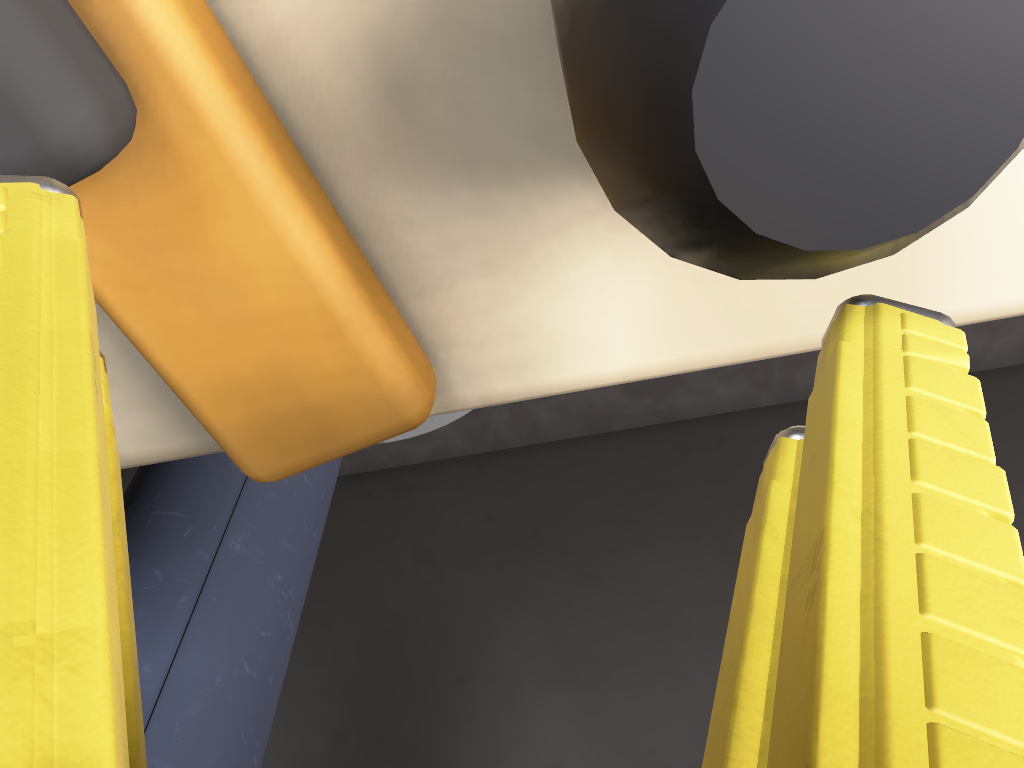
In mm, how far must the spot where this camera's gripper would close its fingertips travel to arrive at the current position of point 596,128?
45

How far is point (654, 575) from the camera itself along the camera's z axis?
95.2cm

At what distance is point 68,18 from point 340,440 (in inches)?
4.39

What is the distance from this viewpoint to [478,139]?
19.6 centimetres

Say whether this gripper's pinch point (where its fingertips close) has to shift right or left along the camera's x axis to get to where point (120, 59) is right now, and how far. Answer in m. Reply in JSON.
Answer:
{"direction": "left", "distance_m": 0.069}

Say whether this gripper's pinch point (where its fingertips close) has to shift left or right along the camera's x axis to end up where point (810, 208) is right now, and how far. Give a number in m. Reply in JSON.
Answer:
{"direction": "right", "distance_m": 0.049}

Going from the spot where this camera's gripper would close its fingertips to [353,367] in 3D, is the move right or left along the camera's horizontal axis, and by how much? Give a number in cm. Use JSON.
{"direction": "left", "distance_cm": 3.1}

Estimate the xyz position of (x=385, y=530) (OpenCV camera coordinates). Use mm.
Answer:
(-172, 200, 1112)

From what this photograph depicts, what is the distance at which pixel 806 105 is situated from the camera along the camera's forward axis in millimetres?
104

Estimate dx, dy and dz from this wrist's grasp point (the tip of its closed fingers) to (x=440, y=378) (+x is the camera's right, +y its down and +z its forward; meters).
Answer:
(-0.012, 0.006, 0.089)

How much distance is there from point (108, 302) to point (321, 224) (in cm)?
5.4

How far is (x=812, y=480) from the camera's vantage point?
4.24 inches

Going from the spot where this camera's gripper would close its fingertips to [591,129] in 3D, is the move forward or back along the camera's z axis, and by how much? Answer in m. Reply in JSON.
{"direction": "back", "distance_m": 0.024}

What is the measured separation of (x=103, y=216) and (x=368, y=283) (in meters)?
0.06

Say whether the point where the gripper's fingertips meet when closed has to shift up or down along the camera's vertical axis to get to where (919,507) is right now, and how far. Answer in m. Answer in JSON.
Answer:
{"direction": "down", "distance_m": 0.021}

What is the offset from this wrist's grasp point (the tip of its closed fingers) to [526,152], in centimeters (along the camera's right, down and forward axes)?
(1.2, -4.9, 5.2)

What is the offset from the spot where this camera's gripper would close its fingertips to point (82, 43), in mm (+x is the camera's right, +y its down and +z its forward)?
(-69, -54, 1)

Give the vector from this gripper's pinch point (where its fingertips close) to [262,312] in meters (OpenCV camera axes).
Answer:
(-0.051, -0.010, 0.047)

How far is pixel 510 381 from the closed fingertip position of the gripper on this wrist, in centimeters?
9.0

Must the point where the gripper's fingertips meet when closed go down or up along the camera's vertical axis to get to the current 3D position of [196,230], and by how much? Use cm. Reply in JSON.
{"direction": "up", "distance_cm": 2.7}
